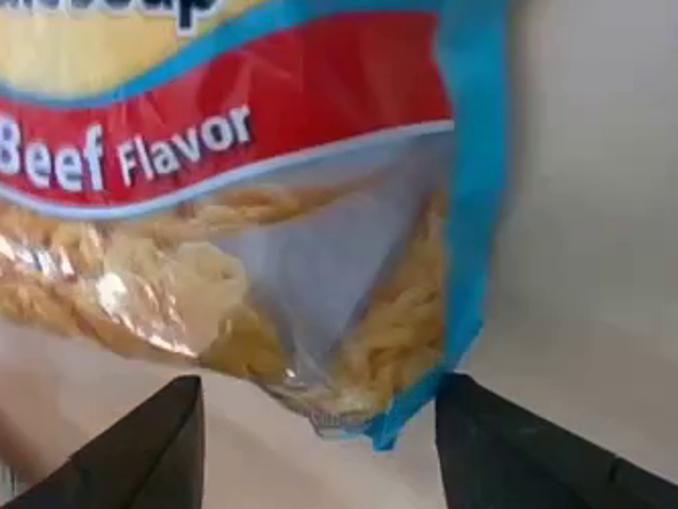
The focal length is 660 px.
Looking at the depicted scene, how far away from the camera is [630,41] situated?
0.100 meters

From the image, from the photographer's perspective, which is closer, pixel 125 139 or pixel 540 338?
pixel 125 139

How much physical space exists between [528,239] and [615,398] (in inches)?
1.16

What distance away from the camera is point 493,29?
0.326 ft

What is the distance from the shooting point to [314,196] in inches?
3.53

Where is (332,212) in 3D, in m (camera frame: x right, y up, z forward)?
(-0.001, 0.006, 0.091)

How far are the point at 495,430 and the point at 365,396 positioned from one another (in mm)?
23

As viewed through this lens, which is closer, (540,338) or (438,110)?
(438,110)

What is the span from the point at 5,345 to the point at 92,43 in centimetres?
13.8

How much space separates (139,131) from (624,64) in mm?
70

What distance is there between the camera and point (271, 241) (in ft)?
0.299

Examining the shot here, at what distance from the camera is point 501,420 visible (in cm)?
8.6

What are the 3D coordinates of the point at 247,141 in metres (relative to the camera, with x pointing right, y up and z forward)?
(-0.012, 0.015, 0.087)

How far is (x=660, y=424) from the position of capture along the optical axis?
0.355 feet

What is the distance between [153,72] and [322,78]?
23 millimetres

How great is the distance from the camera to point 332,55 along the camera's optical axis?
84mm

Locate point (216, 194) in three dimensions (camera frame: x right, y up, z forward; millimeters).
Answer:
(-17, 8, 91)

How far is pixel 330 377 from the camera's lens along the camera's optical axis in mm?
98

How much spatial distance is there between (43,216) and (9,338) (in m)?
0.106

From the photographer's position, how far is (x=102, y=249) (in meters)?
0.101
